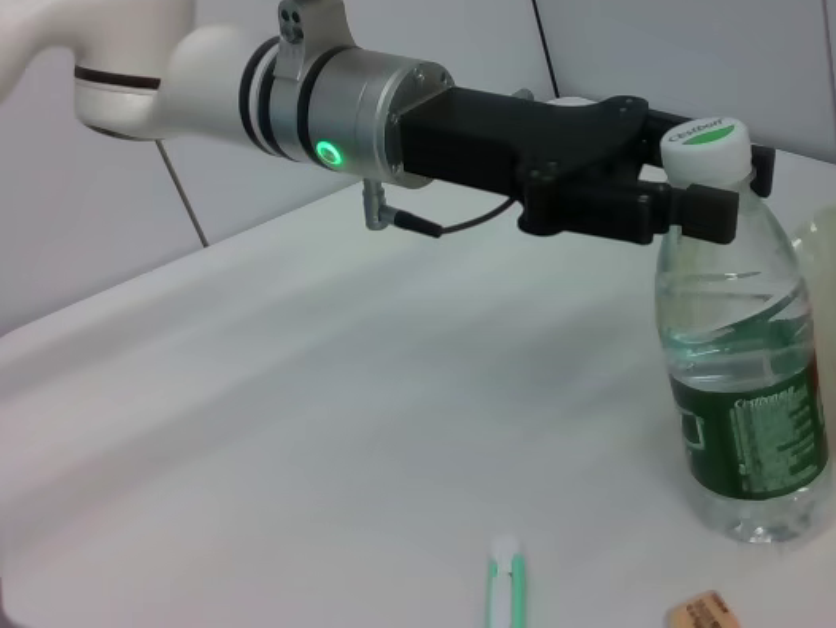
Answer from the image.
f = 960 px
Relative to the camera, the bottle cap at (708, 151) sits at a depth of 33.5 cm.
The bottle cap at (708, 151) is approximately 3.1 cm in width.
